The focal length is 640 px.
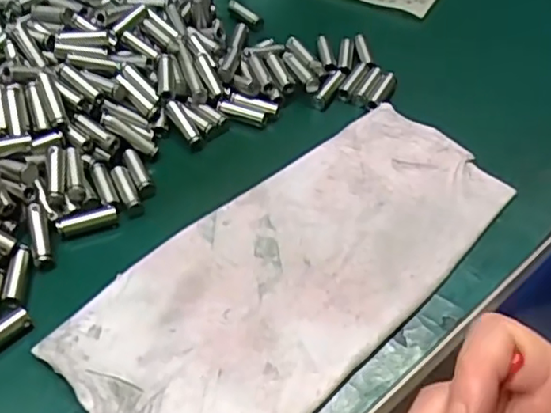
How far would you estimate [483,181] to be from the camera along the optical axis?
0.278 meters

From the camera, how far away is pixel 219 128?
0.978 ft

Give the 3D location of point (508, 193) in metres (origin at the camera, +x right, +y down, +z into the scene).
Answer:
(0.100, -0.006, 0.275)

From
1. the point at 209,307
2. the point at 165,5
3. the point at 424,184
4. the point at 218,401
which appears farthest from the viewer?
the point at 165,5

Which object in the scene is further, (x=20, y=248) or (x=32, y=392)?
(x=20, y=248)

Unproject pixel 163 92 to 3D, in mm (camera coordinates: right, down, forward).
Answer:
(-52, -53, 293)

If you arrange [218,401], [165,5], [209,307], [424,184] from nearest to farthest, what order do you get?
[218,401] → [209,307] → [424,184] → [165,5]

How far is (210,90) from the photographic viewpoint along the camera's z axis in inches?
11.96

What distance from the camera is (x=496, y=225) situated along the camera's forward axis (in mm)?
265

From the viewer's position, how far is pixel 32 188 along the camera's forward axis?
0.837 ft

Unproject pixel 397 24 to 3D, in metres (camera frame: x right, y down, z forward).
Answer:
(0.070, -0.106, 0.369)

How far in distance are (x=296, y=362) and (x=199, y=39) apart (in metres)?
0.179

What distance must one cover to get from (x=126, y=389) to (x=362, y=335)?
8.3 centimetres

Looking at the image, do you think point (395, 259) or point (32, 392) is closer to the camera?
point (32, 392)

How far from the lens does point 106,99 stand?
288 mm

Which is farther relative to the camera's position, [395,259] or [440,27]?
[440,27]

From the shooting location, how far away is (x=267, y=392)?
0.214m

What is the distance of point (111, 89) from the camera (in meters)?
0.287

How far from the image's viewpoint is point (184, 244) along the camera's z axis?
247mm

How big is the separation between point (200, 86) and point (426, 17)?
142 mm

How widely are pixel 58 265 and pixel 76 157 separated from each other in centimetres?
4.8

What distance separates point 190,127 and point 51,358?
0.121m

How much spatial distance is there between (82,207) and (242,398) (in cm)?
10.7
